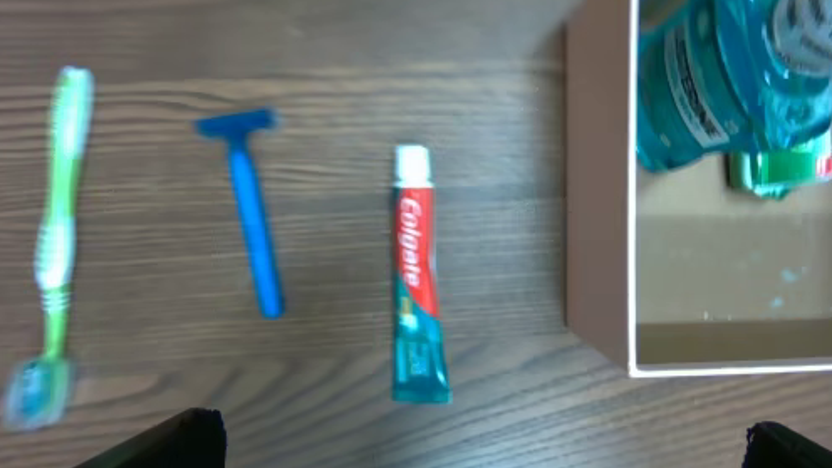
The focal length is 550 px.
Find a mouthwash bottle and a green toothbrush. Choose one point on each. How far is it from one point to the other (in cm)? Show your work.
Mouthwash bottle: pixel (750, 52), depth ≈ 19.6 cm
Green toothbrush: pixel (37, 395), depth ≈ 27.6 cm
Difference across the image ≈ 35.7 cm
Depth difference = 27.6 - 19.6 = 8.0 cm
Straight-line distance = sqrt(difference across the image^2 + depth difference^2) = sqrt(35.7^2 + 8.0^2) = 36.6 cm
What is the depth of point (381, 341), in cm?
31.6
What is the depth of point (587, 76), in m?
0.279
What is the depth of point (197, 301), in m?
0.303
